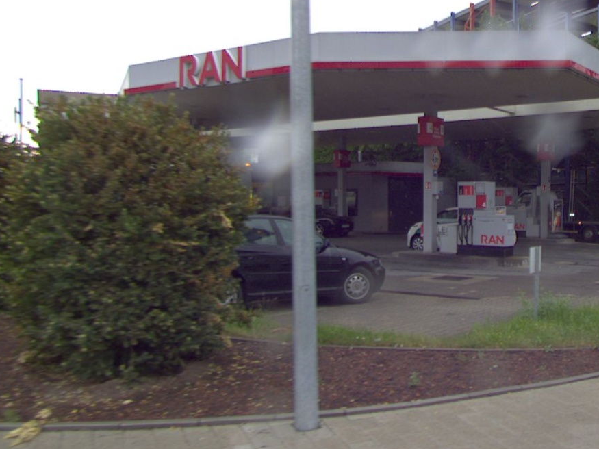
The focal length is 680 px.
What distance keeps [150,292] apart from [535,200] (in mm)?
24898

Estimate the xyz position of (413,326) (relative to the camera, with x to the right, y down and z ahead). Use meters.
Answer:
(1.45, 1.24, 8.50)

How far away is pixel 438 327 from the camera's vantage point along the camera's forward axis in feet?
27.3

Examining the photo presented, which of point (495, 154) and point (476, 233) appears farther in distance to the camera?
point (495, 154)

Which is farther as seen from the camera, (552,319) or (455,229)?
(455,229)

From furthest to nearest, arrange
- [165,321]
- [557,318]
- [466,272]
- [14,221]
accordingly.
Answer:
[466,272] > [557,318] > [14,221] > [165,321]

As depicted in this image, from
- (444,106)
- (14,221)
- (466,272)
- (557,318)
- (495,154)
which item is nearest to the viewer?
(14,221)

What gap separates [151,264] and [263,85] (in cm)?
1375

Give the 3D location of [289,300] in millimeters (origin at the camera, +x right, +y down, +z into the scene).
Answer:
(-125, 1200, 11525)

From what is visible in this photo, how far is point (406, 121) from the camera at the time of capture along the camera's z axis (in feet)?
87.7

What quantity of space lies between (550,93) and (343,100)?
21.2ft

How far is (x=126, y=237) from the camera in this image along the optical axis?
5600 mm

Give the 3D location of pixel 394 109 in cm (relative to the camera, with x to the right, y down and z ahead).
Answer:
(332, -381, 2323)

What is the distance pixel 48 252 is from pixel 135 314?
970 millimetres

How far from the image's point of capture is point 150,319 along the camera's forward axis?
560 cm

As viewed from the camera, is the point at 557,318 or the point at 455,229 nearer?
the point at 557,318

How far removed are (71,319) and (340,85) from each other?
1386 cm

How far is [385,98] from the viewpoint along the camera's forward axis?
20642 millimetres

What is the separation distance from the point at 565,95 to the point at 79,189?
16.9m

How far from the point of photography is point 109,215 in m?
5.68

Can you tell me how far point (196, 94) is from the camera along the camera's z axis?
21.0 meters

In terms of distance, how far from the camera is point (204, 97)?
21.5 m

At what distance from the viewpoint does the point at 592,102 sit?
2147 centimetres
